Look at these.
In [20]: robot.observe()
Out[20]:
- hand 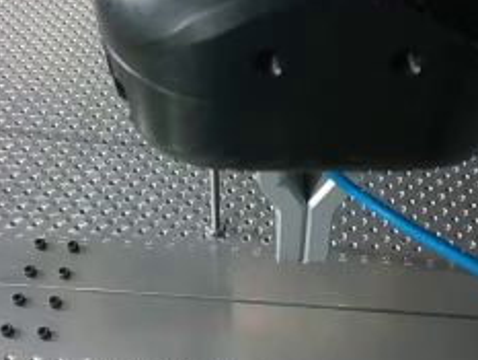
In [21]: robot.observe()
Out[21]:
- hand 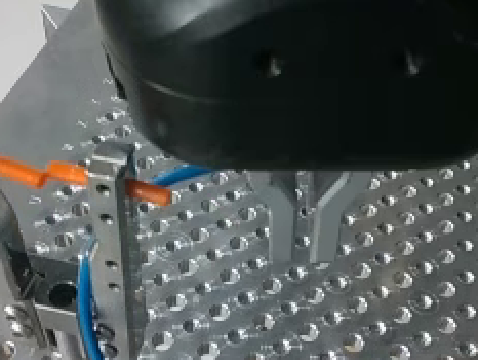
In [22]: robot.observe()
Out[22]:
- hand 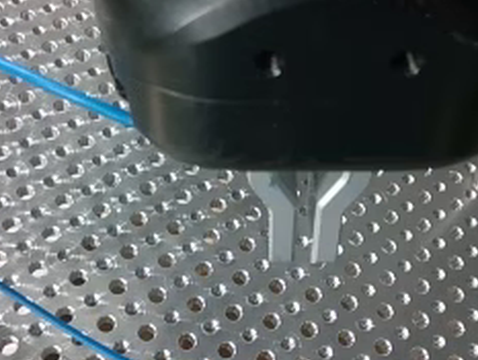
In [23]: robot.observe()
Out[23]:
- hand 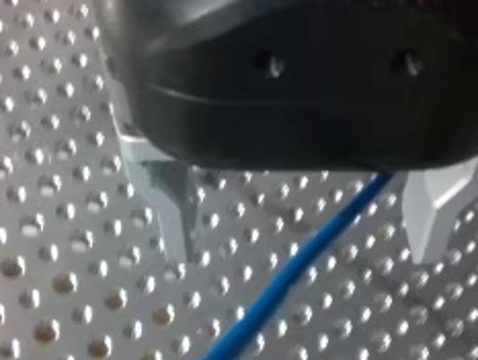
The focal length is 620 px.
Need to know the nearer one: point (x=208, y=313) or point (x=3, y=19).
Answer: Point (x=208, y=313)
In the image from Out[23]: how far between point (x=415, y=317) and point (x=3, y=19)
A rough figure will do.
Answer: 24 cm
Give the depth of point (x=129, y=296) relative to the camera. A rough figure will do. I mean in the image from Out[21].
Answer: 12 cm
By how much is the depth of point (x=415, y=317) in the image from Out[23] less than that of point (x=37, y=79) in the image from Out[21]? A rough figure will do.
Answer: 9 cm
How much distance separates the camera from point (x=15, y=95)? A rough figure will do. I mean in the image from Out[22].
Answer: 36 cm
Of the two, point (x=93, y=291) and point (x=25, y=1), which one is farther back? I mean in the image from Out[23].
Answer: Point (x=25, y=1)
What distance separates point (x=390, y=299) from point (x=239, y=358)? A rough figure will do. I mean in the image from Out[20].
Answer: 14 cm
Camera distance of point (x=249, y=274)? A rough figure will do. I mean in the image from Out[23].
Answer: 27 cm
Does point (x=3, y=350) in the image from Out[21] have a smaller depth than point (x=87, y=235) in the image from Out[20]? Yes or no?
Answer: Yes
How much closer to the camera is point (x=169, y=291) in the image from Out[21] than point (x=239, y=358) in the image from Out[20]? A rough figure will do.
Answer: 22 cm
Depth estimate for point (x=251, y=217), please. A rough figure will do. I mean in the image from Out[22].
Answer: 35 cm
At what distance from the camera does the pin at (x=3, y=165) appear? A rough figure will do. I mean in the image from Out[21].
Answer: 10 cm
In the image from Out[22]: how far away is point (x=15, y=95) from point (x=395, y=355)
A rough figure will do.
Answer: 25 cm
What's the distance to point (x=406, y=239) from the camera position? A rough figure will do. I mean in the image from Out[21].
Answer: 31 cm
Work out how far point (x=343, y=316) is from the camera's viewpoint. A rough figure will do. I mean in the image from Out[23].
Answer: 28 cm
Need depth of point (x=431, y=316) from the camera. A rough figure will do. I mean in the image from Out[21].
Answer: 28 cm
